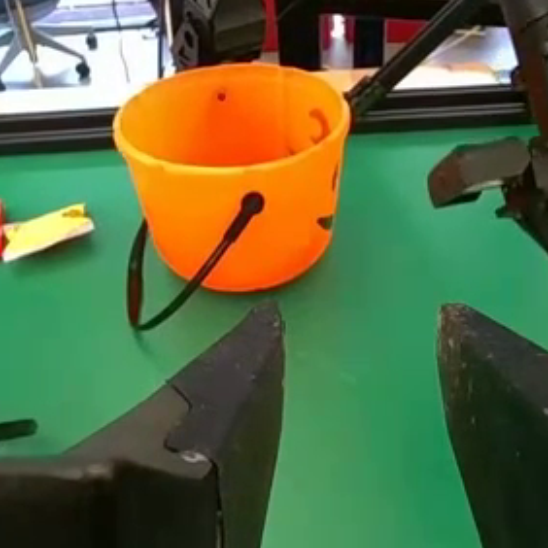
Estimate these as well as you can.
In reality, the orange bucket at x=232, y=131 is 15 cm wide.
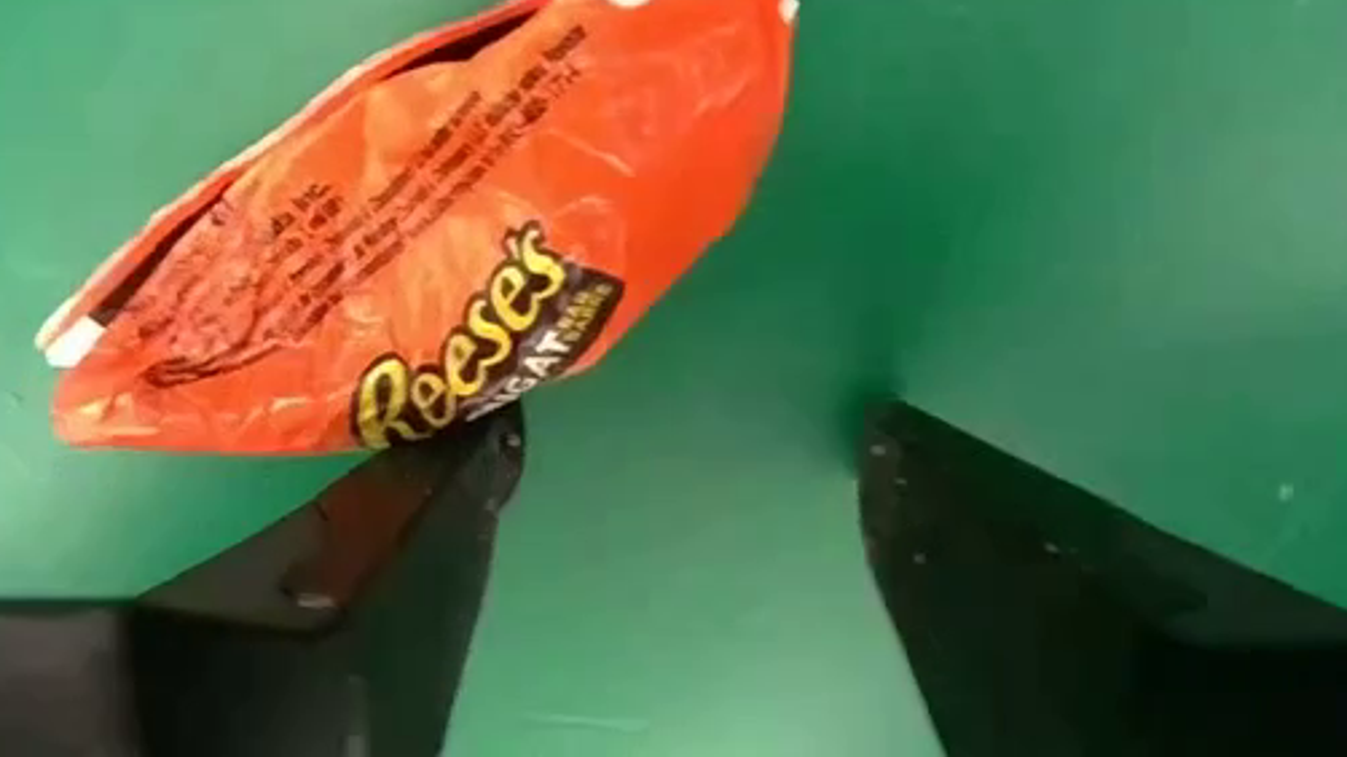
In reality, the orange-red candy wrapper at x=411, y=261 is 3 cm wide.
